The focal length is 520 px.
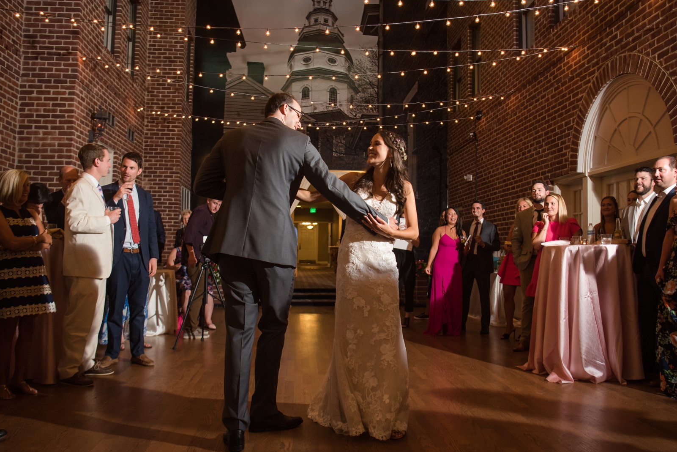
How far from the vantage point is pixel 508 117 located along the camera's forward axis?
806cm

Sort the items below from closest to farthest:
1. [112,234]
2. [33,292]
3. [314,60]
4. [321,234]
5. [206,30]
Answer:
[33,292] → [112,234] → [206,30] → [321,234] → [314,60]

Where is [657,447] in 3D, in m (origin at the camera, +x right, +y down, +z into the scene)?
(1.49, 1.03, 2.41)

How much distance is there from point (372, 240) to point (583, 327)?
205 centimetres

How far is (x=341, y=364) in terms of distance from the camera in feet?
8.74

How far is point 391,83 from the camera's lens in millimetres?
17849

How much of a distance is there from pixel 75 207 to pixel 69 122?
3.26 metres

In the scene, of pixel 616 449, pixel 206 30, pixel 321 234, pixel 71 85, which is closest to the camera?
pixel 616 449

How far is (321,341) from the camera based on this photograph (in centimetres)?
568

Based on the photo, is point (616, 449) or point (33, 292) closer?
point (616, 449)

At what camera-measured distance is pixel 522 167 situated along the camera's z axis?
7.49 metres

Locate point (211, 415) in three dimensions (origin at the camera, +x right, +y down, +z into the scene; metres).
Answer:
(-0.71, 1.06, 2.94)

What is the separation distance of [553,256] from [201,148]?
36.4 feet

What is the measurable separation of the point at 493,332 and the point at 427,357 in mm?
2189

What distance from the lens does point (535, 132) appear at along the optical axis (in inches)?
281

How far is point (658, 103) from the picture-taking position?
485cm

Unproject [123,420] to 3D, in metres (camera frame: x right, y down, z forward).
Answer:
(-1.15, 1.04, 2.81)

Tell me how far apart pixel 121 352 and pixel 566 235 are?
173 inches

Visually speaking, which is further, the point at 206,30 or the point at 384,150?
the point at 206,30

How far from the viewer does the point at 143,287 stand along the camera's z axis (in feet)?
14.2

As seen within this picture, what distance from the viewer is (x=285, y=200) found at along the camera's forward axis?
2.48 metres

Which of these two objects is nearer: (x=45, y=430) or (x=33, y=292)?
(x=45, y=430)

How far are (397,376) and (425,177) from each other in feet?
36.5
